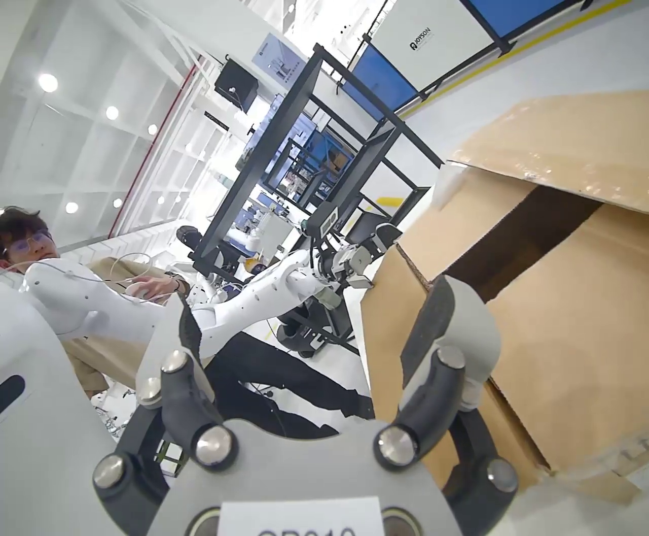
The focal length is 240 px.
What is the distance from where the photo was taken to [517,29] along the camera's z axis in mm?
1679

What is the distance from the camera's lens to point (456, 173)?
11.91 inches

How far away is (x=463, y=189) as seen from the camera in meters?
0.30

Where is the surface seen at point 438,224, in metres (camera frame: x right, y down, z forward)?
(0.164, -0.057, 0.313)

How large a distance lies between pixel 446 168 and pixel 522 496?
0.37 metres

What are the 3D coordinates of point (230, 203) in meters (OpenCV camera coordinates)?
(-0.288, -0.228, 0.867)

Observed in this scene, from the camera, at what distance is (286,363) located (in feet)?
3.66

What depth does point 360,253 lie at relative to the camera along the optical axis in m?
0.45

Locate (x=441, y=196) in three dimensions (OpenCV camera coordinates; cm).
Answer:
(17.2, -9.5, 31.8)

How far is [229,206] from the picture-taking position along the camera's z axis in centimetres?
86.6

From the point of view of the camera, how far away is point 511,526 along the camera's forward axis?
0.698 ft

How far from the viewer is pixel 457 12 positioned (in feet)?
6.12

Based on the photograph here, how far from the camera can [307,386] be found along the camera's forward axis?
112.9 cm
